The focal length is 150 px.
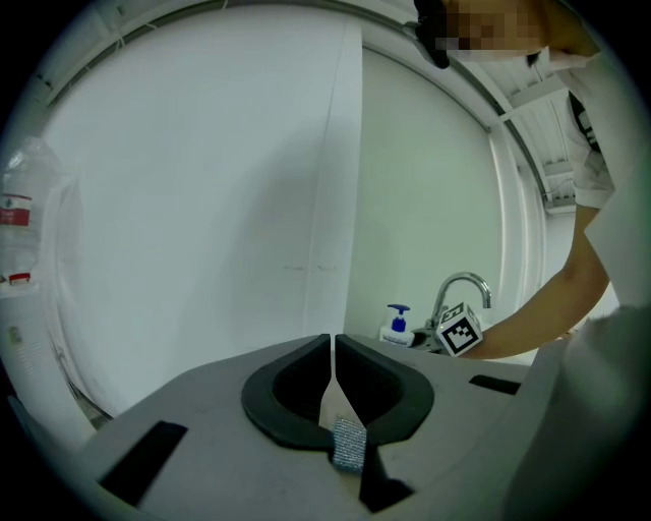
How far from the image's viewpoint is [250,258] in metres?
0.304

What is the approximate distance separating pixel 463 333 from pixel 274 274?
14.99 inches

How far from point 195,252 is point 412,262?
25.57 inches

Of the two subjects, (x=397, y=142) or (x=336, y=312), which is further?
(x=397, y=142)

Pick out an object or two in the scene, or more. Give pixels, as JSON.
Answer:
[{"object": "red-and-white label", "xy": [17, 209]}, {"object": "clear plastic container", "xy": [31, 173]}]

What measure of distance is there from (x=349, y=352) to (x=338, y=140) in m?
0.445

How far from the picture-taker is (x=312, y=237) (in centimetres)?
33.6

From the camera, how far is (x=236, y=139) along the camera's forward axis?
0.913ft

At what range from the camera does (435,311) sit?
37.6cm

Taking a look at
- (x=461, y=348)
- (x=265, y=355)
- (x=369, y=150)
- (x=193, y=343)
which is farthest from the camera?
(x=369, y=150)

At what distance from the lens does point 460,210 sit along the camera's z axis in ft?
1.907

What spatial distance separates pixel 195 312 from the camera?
27.6 cm

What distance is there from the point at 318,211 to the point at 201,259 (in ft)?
0.923

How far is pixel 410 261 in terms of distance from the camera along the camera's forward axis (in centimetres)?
52.4

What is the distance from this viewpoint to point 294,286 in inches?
12.96

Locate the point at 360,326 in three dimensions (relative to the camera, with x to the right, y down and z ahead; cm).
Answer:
(12.1, 25.0, 54.6)

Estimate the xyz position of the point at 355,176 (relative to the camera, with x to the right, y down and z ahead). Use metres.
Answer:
(0.068, -0.210, 0.355)

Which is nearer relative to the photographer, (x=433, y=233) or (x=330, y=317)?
(x=330, y=317)
